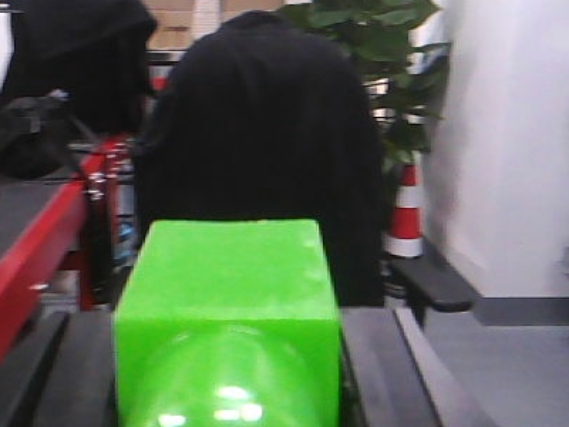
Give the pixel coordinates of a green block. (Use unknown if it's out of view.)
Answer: (x=224, y=279)
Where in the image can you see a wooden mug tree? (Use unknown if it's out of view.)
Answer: unknown
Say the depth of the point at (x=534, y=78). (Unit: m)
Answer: 2.4 m.
